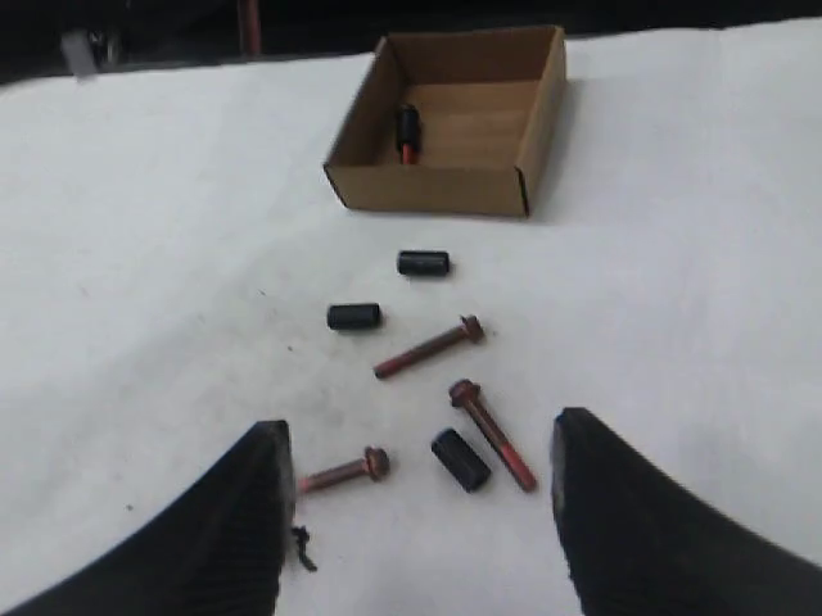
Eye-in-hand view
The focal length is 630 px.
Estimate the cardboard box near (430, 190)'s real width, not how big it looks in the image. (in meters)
0.163 m or so.

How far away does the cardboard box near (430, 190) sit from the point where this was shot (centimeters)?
The depth is 44.7 cm.

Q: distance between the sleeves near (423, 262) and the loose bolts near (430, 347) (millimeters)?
Straight line: 60 mm.

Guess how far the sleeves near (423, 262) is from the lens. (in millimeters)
It's roughly 425 mm from the lens.

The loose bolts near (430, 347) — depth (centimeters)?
Approximately 40.1 cm.

